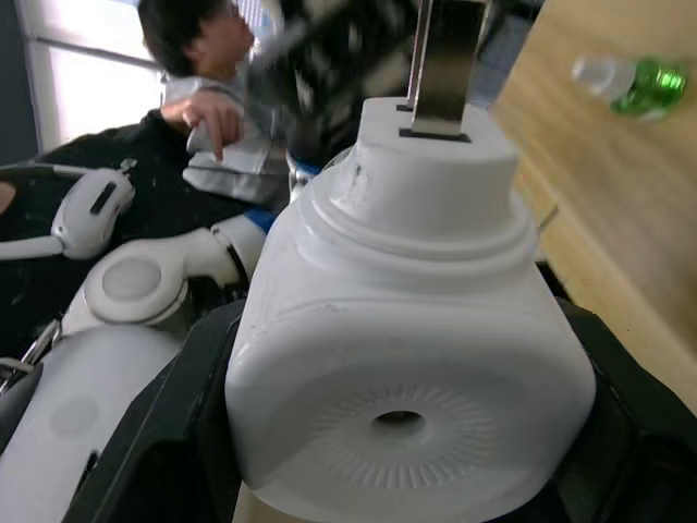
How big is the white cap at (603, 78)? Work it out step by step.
True size: about 4.6 cm
Endpoints: (572, 72), (632, 84)
Size in the image = sqrt((632 - 572)^2 + (84 - 72)^2) = 61 px
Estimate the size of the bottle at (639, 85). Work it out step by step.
True size: about 8.5 cm
Endpoints: (573, 73), (682, 94)
Size in the image = sqrt((682 - 573)^2 + (94 - 73)^2) = 111 px
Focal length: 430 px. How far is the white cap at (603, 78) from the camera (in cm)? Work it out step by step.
Distance = focal length * true size / size in the image = 430 * 4.6 / 61 = 32.4 cm
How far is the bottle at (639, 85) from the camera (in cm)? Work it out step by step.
Distance = focal length * true size / size in the image = 430 * 8.5 / 111 = 32.9 cm
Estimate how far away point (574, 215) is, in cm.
42.6
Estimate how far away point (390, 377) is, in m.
0.061
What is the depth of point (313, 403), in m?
0.063
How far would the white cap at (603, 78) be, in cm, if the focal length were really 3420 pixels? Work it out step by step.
Distance = focal length * true size / size in the image = 3420 * 4.6 / 61 = 257.9 cm
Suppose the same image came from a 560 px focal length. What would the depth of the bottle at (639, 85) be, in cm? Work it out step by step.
Distance = focal length * true size / size in the image = 560 * 8.5 / 111 = 42.9 cm
